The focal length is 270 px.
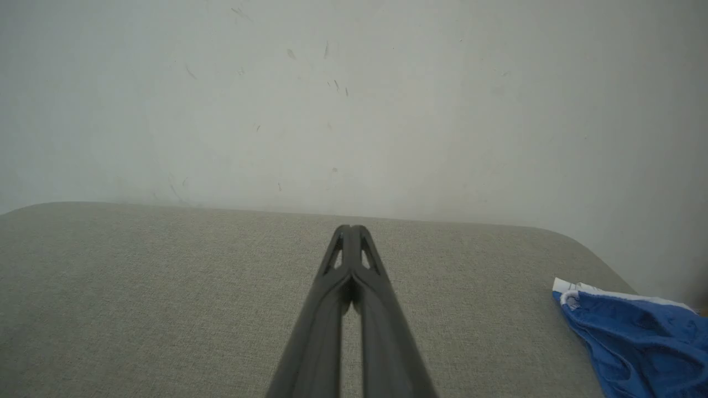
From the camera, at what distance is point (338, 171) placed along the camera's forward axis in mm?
569

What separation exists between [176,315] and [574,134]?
2.160ft

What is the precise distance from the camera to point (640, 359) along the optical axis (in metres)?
0.197

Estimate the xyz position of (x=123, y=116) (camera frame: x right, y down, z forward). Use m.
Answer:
(-0.479, -0.171, 0.561)

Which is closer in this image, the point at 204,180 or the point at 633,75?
the point at 633,75

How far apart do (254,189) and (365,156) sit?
26.4cm

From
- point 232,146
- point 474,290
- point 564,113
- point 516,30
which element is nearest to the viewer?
point 474,290

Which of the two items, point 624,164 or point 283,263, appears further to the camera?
point 624,164

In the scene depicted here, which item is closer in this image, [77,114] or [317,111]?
[317,111]

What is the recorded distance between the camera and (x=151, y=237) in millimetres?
390

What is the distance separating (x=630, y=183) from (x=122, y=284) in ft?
2.768

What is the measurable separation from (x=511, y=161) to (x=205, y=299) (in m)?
0.546

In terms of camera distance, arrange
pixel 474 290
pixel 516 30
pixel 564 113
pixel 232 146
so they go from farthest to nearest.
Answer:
pixel 232 146 → pixel 564 113 → pixel 516 30 → pixel 474 290

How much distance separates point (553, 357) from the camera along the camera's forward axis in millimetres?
238

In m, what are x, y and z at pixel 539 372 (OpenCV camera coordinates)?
(0.160, 0.150, 0.226)

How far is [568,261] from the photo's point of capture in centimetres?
37.9

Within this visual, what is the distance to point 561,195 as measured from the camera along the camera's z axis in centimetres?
54.2

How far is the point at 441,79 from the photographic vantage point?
0.461m

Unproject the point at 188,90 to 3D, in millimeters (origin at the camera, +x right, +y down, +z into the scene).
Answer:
(-311, -206, 517)

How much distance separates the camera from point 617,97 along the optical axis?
44.5 cm

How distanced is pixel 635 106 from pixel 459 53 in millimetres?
326

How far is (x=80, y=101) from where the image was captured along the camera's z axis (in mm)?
555

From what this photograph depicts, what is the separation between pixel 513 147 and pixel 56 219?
81.7 cm
